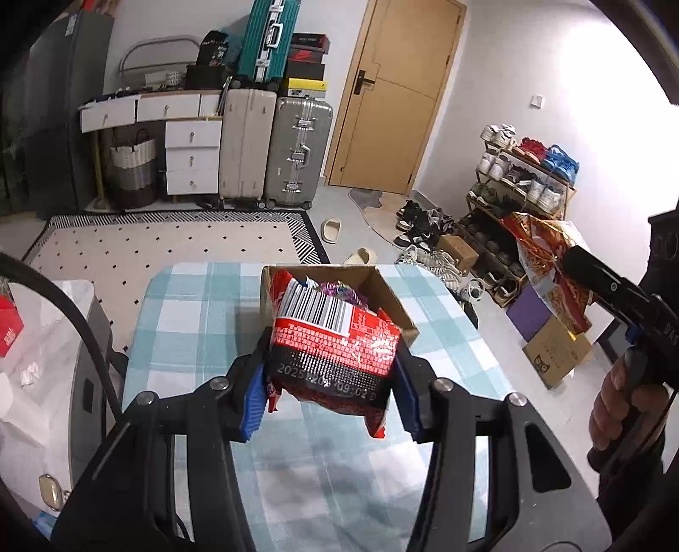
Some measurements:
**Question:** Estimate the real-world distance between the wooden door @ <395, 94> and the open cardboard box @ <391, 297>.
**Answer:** ~8.6 feet

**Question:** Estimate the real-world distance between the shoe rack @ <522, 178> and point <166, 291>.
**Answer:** ~7.4 feet

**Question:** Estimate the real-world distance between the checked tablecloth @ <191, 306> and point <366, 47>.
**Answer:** ~8.8 feet

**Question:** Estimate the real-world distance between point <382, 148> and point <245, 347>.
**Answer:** ~8.9 feet

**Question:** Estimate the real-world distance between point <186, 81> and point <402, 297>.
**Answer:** ~6.6 feet

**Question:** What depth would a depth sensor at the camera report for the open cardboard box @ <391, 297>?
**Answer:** ~1.8 feet

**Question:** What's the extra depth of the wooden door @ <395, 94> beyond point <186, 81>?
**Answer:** ~3.1 feet

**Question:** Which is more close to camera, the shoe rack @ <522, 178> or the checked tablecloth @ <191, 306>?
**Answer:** The checked tablecloth

